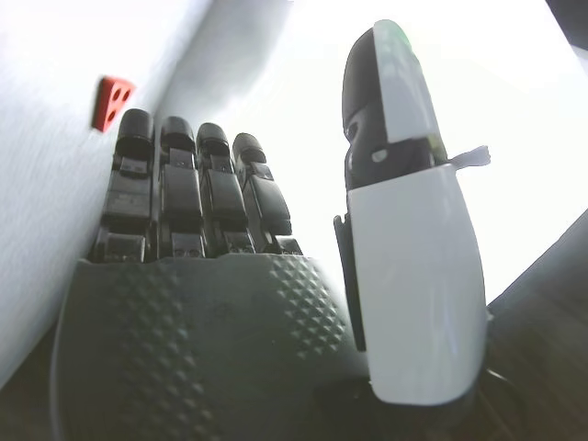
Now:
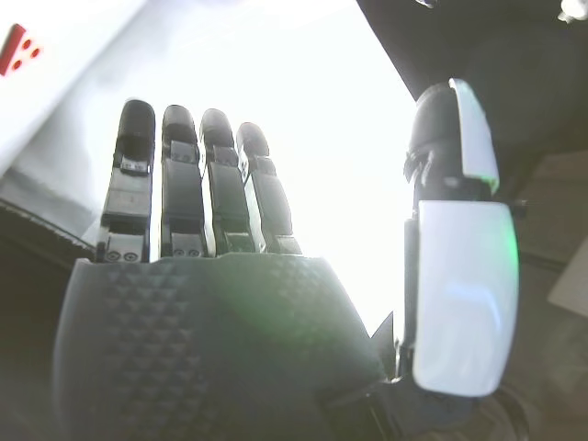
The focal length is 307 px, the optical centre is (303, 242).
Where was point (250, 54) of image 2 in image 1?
[344, 22]
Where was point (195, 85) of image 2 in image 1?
[282, 74]
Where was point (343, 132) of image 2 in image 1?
[461, 104]
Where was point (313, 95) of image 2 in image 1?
[425, 61]
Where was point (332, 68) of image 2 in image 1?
[451, 20]
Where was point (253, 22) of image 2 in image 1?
out of view
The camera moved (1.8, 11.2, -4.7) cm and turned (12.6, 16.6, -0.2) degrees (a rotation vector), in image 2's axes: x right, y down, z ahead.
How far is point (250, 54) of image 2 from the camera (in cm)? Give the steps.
Match in image 1: (344, 22)
Lens distortion: small
Corrected for the turn = (344, 22) rotated by (-12.6, -16.6, 0.2) degrees = (255, 111)
Disparity in y = 111 - 54 = 57 px
Pixels from centre = 111 - 242 = -131 px
Depth = (focal length * move down - pixels from centre * move ahead) / disparity = (307 * 11.2 - (-131) * (-4.7)) / 57 = (3438.4 - 615.7) / 57 = 2822.7 / 57 = 49.5 cm
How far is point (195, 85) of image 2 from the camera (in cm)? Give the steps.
Match in image 1: (282, 74)
Lens distortion: small
Corrected for the turn = (282, 74) rotated by (-12.6, -16.6, 0.2) degrees = (195, 146)
Disparity in y = 146 - 85 = 61 px
Pixels from centre = 146 - 242 = -96 px
Depth = (focal length * move down - pixels from centre * move ahead) / disparity = (307 * 11.2 - (-96) * (-4.7)) / 61 = (3438.4 - 451.2) / 61 = 2987.2 / 61 = 49.0 cm
